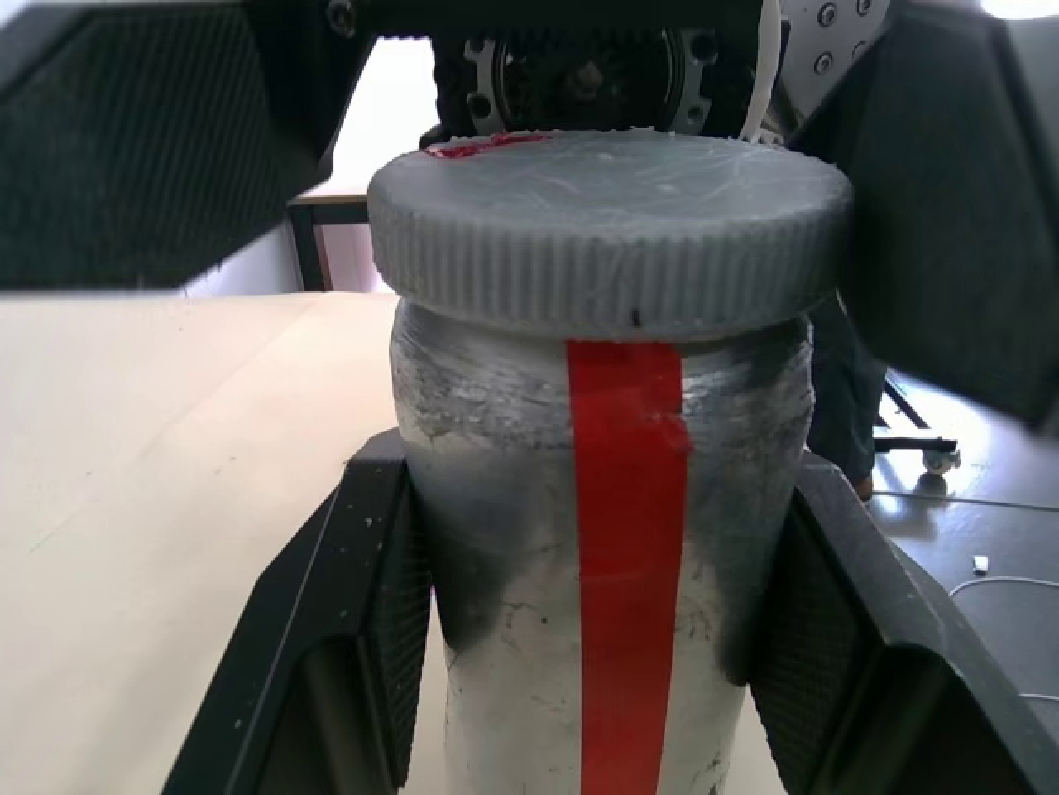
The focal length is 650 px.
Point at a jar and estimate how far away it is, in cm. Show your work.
Pixel: (629, 630)
Opposite edges: (407, 463), (796, 463)
Span in the image = 796 - 407 = 389 px
Physical span ≈ 4.0 cm
Depth = focal length × physical span / span in the image = 650 × 4.0 / 389 = 6.7 cm
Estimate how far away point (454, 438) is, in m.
0.06
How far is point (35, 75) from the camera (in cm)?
6.1
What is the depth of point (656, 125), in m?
0.11
